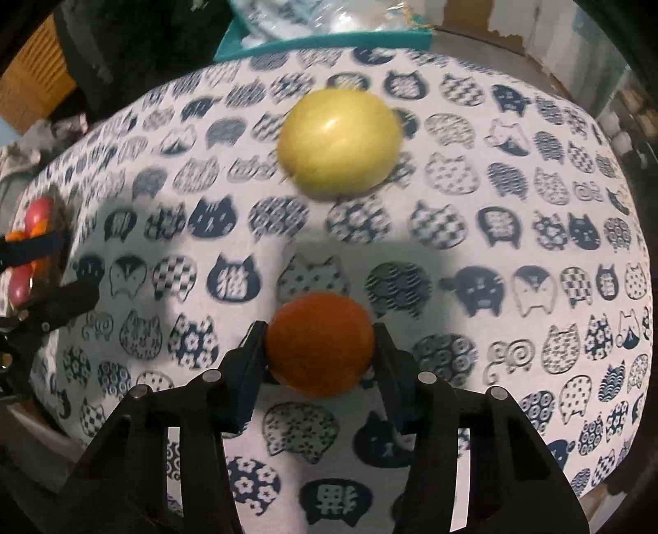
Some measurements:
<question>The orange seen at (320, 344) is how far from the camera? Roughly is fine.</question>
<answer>9 centimeters</answer>
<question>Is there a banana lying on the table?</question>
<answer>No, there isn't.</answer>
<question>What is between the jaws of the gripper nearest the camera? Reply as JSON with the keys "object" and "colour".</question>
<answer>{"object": "round fruit", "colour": "orange"}</answer>
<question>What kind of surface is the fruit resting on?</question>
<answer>It is resting on a table covered with a white cloth printed with dark blue and grey animal shapes.</answer>
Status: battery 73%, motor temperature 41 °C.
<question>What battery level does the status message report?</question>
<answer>The battery level is reported as 73%.</answer>
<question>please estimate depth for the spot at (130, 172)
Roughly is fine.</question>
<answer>19 centimeters</answer>
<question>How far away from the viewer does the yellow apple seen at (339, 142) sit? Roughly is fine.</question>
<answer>12 centimeters</answer>
